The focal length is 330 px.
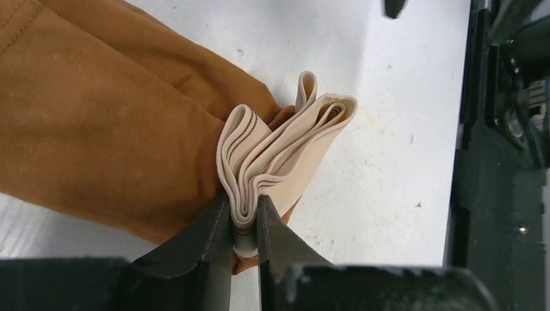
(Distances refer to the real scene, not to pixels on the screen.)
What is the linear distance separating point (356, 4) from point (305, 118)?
141 mm

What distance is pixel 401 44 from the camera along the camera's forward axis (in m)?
0.271

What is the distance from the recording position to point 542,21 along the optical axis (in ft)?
1.101

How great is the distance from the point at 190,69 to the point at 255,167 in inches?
2.26

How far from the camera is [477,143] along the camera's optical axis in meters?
0.316

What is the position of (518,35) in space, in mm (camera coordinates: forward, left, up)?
(347, -248, 122)

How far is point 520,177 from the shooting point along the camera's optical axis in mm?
345

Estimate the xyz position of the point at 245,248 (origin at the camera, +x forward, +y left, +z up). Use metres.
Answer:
(0.139, 0.013, -0.040)

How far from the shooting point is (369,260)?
0.693ft

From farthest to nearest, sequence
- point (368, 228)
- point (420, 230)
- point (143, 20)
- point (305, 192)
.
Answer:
1. point (420, 230)
2. point (368, 228)
3. point (305, 192)
4. point (143, 20)

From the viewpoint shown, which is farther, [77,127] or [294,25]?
[294,25]

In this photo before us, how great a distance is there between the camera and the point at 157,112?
142 mm

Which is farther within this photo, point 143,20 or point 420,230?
point 420,230

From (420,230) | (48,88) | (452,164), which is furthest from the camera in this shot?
(452,164)

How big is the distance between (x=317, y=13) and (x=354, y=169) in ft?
0.353

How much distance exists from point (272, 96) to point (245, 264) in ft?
0.285

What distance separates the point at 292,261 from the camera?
0.074 metres

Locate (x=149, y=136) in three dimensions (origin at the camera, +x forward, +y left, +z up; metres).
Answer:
(0.139, 0.055, 0.008)

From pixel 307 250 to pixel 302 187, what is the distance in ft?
0.258

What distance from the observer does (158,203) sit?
139 millimetres

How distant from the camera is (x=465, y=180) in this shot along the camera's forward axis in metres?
0.296

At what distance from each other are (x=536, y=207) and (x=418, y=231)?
0.649ft

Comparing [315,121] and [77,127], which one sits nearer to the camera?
[77,127]
